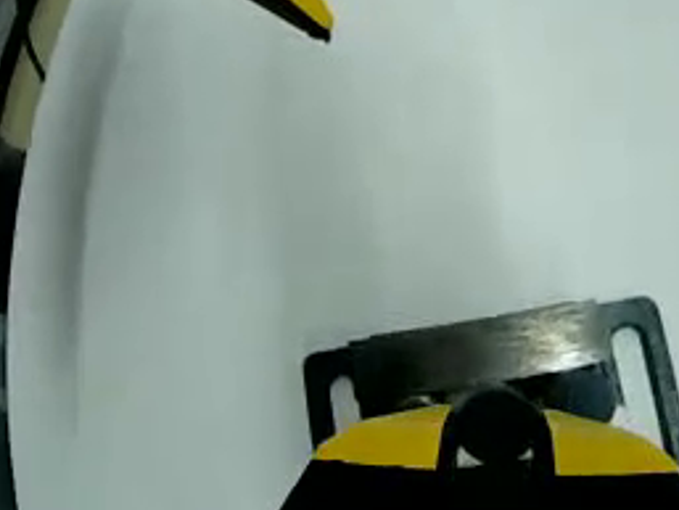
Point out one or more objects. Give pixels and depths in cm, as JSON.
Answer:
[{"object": "dark stopper", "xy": [492, 432], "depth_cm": 11.3}]

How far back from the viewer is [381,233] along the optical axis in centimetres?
22.6

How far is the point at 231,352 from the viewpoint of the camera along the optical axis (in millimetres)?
230

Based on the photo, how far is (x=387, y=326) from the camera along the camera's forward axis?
0.706ft

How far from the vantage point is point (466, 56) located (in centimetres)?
23.7

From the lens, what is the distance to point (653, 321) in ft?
0.588

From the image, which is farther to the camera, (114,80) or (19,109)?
(19,109)

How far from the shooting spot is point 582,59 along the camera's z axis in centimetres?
22.1

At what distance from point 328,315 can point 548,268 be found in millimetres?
87

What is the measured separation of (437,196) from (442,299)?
0.042 m

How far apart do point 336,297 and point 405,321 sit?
0.029 meters

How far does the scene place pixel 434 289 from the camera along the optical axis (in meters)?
0.214

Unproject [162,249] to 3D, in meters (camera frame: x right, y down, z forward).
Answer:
(-0.083, 0.000, 0.253)

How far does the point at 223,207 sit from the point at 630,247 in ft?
0.568

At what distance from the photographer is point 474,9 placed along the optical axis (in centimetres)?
24.4

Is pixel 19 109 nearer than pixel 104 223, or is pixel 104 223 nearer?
pixel 104 223

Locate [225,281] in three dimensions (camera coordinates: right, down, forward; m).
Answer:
(-0.049, 0.012, 0.239)

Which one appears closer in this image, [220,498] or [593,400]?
[593,400]
